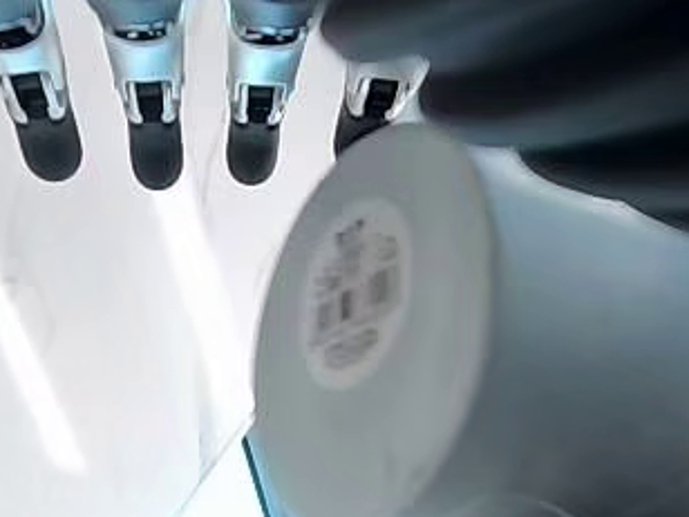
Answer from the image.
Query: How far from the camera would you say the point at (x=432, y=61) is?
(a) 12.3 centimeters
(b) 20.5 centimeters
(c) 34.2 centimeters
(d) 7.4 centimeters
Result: (d)
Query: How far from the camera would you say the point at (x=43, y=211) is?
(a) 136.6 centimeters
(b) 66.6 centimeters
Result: (b)
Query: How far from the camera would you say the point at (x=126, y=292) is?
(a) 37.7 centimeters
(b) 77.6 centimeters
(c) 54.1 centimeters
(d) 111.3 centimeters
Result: (b)
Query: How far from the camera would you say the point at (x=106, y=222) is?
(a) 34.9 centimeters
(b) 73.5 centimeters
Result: (b)
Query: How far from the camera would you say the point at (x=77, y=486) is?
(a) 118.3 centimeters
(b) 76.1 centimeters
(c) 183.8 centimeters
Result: (b)
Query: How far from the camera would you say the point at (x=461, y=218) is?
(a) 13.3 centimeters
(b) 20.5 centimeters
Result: (b)
